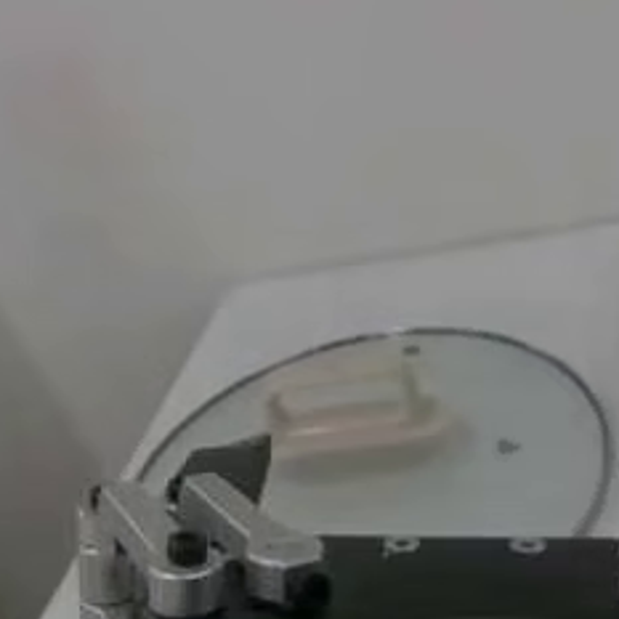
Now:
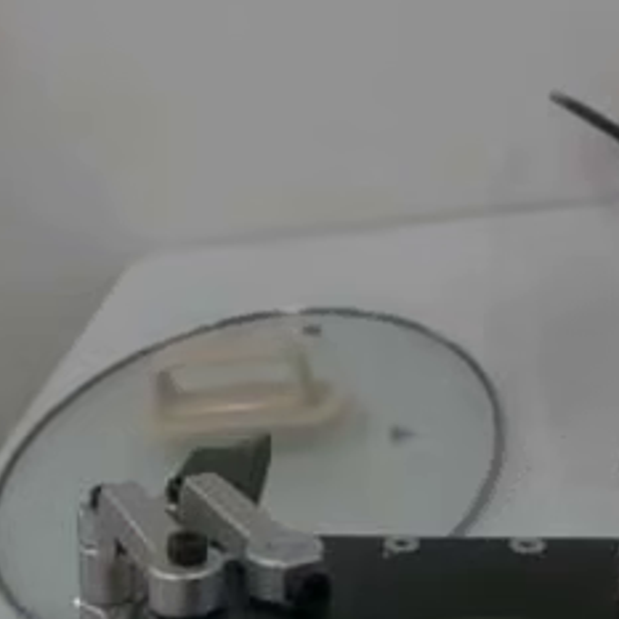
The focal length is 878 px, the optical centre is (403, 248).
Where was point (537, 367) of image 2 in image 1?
out of view
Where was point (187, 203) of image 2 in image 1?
[280, 233]
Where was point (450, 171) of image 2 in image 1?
[535, 188]
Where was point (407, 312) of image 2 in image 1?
[503, 328]
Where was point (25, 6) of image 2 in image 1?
[122, 55]
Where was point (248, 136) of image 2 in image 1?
[336, 166]
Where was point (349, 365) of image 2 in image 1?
[450, 382]
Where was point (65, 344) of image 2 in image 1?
[167, 375]
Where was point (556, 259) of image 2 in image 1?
out of view
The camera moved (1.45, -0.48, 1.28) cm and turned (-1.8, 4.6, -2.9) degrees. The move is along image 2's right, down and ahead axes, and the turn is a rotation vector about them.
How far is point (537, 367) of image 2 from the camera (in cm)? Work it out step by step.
Same point in image 1: out of view, so can't triangulate
Depth by eye ≈ 52.1 cm
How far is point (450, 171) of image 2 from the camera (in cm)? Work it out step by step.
Same point in image 1: (535, 188)
Lens distortion: small
With the camera's turn undone = (535, 188) rotated by (1.8, -4.6, 2.9) degrees = (467, 166)
Disparity in x = 467 - 450 = 17 px
Pixels from centre = 467 - 403 = 64 px
Depth = (focal length * move right - pixels from centre * move ahead) / disparity = (878 * 1.45 - 64 * 1.28) / 17 = (1273.1 - 81.92) / 17 = 1191.18 / 17 = 70.1 cm
